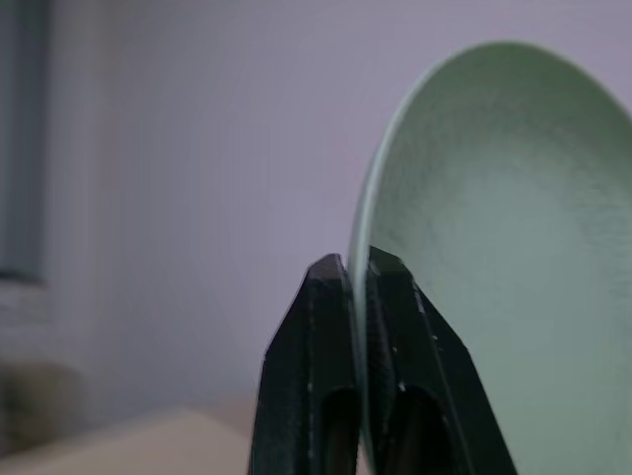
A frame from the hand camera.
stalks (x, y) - not in the image
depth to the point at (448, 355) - 2.6 in
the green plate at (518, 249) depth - 5.6 in
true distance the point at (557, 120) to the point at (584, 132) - 0.6 in
